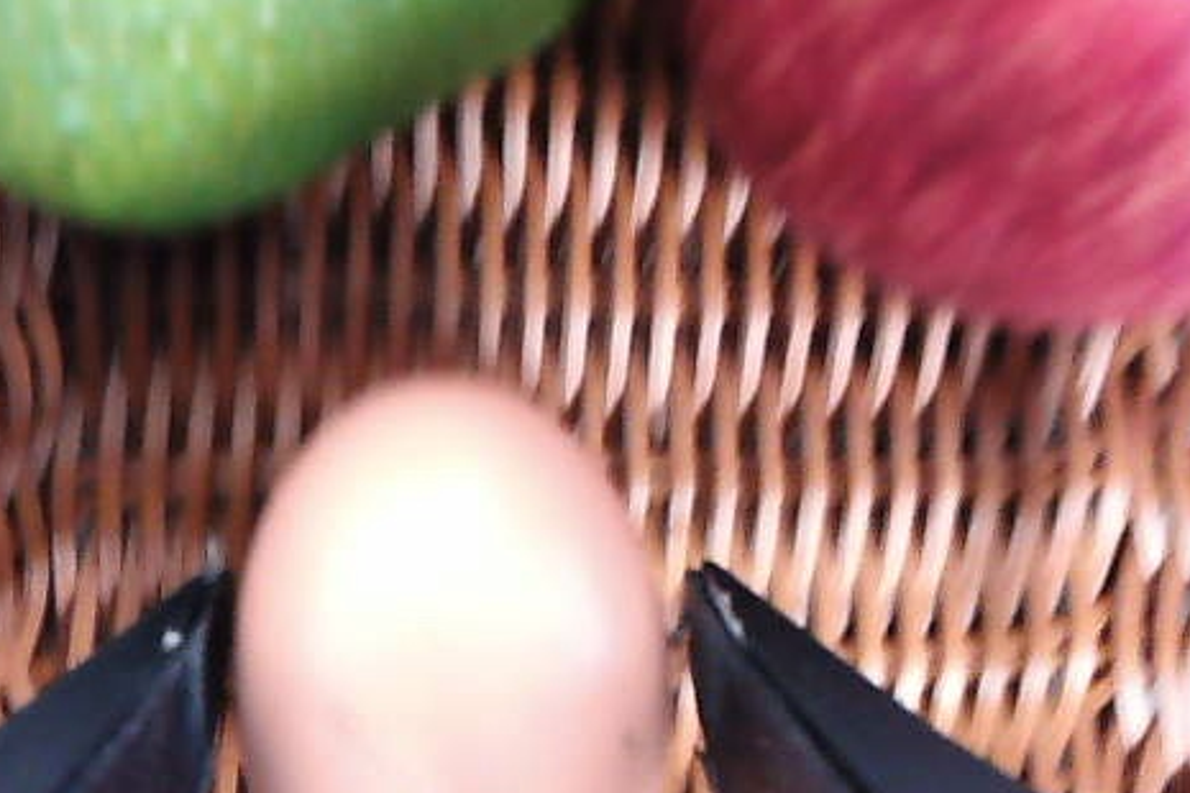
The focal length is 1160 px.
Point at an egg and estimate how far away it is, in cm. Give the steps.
Position in the image: (451, 633)
Edges: (236, 657), (666, 657)
Span in the image = 666 − 236 = 430 px
Actual span ≈ 3.9 cm
Distance = focal length × actual span ÷ span in the image = 1160 × 3.9 ÷ 430 = 10.5 cm
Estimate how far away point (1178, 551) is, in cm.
13.4
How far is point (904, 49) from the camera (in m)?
0.079
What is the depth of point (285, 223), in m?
0.138
